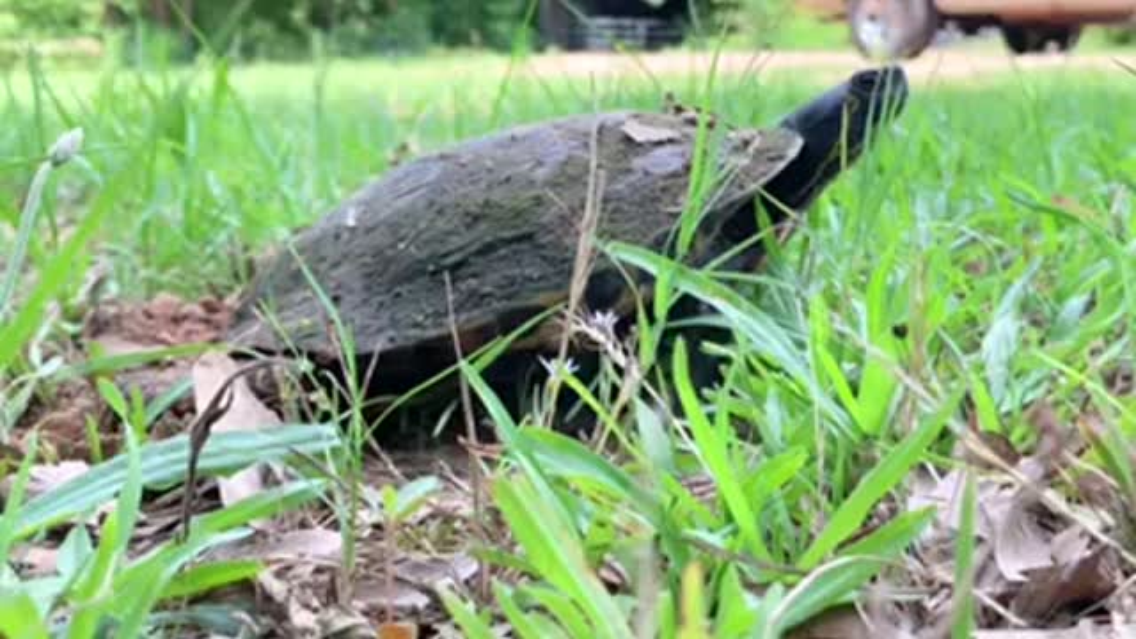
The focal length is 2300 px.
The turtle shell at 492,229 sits 984 mm from the camera.
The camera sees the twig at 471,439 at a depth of 778 mm.
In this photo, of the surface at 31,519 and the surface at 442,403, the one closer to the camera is the surface at 31,519.
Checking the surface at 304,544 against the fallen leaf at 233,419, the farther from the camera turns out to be the fallen leaf at 233,419.
